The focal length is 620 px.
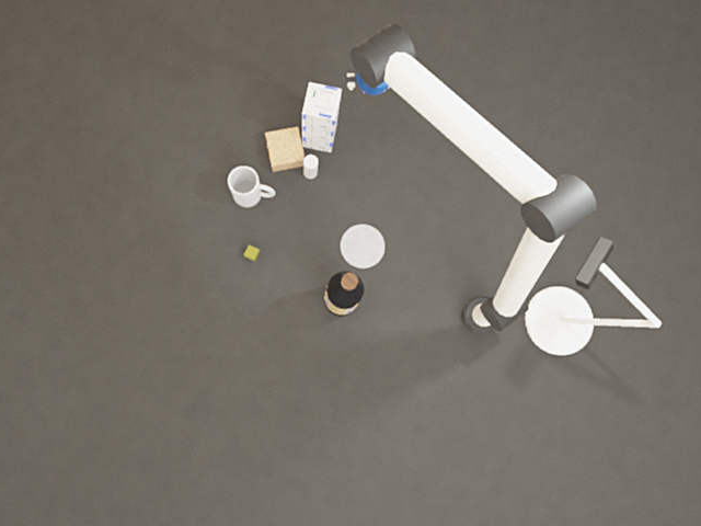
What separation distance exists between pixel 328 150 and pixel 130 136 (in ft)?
1.573

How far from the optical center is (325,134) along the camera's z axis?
140.8 centimetres

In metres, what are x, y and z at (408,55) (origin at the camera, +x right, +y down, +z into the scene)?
(0.085, -0.307, 0.919)

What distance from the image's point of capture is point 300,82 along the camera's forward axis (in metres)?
1.542

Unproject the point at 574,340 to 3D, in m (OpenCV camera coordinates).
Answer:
(0.520, 0.179, 1.459)

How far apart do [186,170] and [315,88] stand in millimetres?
384

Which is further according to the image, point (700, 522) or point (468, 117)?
point (700, 522)

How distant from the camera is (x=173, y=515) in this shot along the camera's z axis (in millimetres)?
1341

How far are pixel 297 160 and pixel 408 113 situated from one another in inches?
12.24

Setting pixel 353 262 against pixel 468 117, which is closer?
pixel 468 117

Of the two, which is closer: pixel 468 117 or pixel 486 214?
pixel 468 117

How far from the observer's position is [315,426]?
4.584 ft

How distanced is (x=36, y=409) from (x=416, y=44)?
49.53 inches

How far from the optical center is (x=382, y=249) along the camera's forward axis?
1478mm

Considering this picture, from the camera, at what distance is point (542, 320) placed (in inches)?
57.55

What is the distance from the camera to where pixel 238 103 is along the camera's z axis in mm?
1520

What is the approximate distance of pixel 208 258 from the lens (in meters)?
1.447
